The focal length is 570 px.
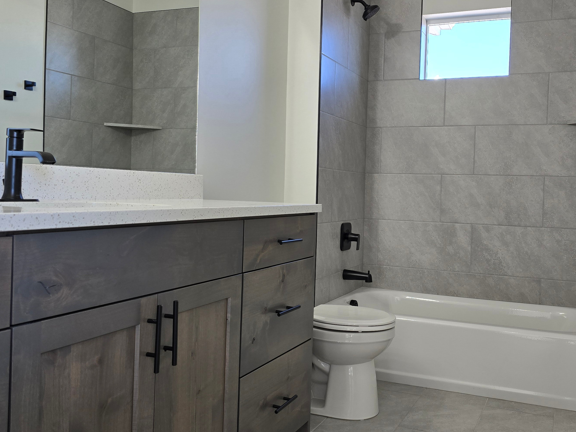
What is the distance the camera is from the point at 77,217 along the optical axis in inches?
45.4

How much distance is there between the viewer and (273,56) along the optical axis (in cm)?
311

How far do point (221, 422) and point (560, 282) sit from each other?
249 centimetres

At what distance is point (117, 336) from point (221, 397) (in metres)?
0.48

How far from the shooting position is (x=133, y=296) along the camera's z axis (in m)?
1.33

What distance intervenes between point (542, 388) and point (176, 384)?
6.62ft

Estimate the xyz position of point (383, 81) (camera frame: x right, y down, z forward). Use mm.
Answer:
(644, -905, 3795)

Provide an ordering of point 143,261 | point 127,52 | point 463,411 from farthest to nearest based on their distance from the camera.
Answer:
point 463,411 → point 127,52 → point 143,261

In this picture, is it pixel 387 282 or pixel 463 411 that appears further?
pixel 387 282

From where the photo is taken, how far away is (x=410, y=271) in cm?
376

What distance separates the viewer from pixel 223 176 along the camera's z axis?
272cm

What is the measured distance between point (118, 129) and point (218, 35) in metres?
0.79

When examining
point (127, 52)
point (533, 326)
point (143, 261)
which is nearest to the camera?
point (143, 261)

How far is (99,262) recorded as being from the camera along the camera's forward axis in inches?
48.5

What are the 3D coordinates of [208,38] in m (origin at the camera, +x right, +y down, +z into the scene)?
(-0.35, -0.78, 2.55)

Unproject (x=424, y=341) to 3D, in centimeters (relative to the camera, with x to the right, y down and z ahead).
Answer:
(73, 67, 302)

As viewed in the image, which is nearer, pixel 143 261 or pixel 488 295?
pixel 143 261

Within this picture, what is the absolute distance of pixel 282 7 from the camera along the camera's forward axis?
3173 millimetres

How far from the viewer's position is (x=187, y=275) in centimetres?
150

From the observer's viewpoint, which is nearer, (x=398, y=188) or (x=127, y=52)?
(x=127, y=52)

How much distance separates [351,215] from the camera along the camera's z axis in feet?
12.0

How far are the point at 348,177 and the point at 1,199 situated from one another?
2302mm

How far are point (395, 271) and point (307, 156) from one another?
44.1 inches
